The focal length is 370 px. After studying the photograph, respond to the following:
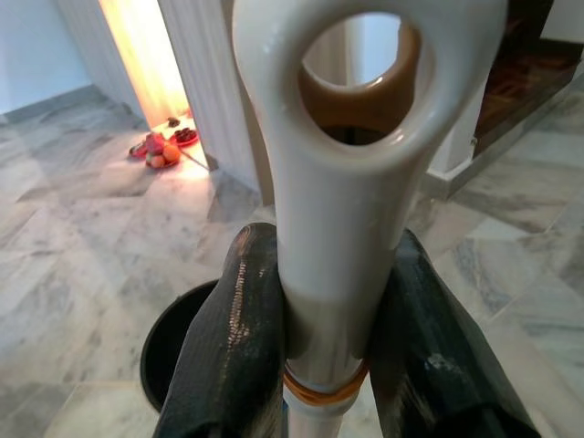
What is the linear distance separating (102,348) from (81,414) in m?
0.16

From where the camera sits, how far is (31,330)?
1.02 metres

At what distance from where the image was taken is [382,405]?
71 millimetres

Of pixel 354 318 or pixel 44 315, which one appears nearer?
pixel 354 318

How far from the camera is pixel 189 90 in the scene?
1.33 m

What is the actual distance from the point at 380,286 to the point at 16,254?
1.57m

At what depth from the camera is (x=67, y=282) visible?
1.15 metres

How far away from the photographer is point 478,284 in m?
0.97

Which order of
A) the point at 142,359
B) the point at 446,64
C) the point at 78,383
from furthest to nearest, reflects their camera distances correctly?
the point at 78,383, the point at 142,359, the point at 446,64

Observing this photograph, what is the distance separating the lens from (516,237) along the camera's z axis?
1.08m

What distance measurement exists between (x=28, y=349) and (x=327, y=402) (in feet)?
3.86

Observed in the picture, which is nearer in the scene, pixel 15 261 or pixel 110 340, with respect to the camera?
pixel 110 340

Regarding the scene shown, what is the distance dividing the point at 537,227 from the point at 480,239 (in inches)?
7.07

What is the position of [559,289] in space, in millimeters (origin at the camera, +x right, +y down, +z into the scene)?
(667, 181, 932)

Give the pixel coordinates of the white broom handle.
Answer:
(350, 201)

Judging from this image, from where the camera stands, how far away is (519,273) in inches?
38.70

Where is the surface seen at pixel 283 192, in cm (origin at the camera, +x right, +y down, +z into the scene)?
(-0.2, -0.4, 5.9)

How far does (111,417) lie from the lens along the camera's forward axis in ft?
2.73
